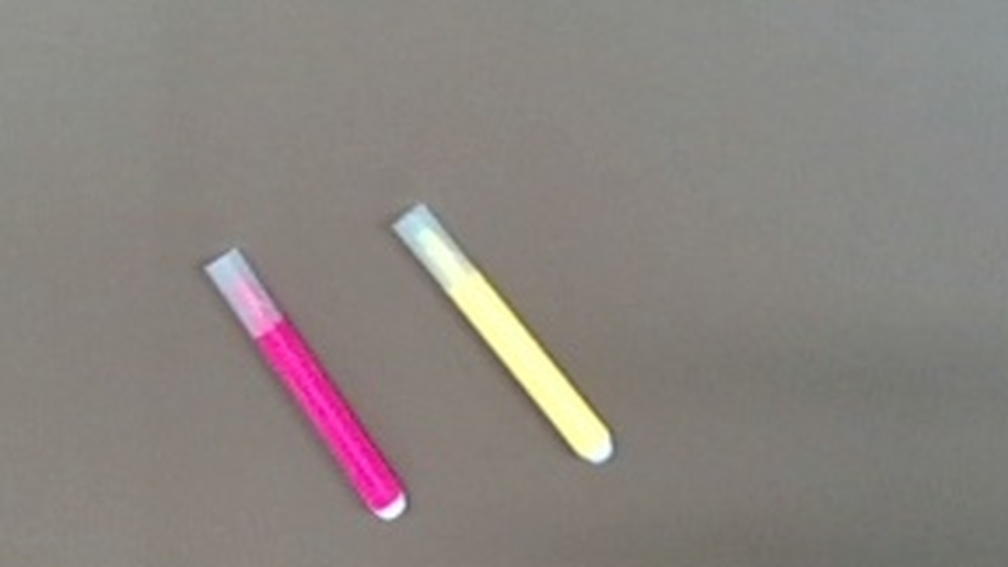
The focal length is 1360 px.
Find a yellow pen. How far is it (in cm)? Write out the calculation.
Position in the image: (425, 236)
Edges: (406, 211), (604, 456)
Size in the image = sqrt((604 - 406)^2 + (456 - 211)^2) = 315 px
Real size ≈ 13.4 cm
Distance from the camera = focal length * real size / size in the image = 1360 * 13.4 / 315 = 57.9 cm
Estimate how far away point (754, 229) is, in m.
0.553
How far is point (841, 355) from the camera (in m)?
0.566
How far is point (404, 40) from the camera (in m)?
0.535
